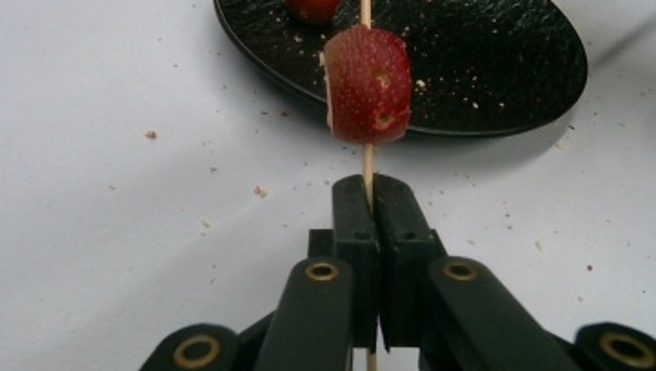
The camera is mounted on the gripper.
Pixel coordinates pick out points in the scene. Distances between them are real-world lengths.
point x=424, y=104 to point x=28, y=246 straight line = 0.17 m
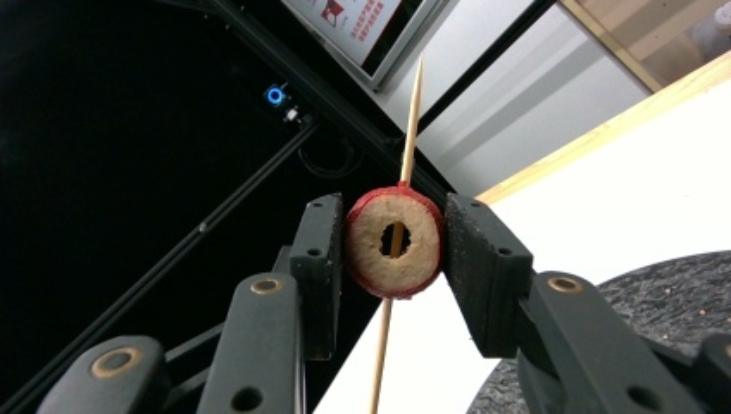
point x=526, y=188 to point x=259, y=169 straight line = 1.02 m
